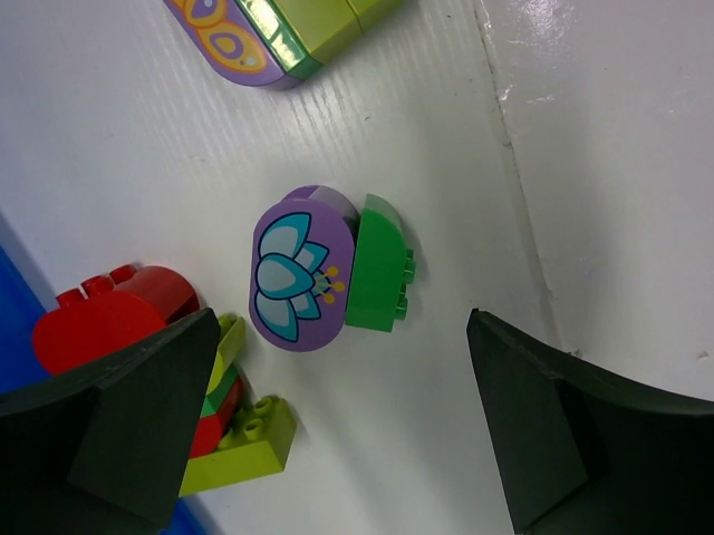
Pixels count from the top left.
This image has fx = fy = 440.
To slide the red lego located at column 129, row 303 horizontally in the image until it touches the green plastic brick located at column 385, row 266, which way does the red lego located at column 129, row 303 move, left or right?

Right.

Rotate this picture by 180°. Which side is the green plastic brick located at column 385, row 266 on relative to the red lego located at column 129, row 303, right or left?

Left.

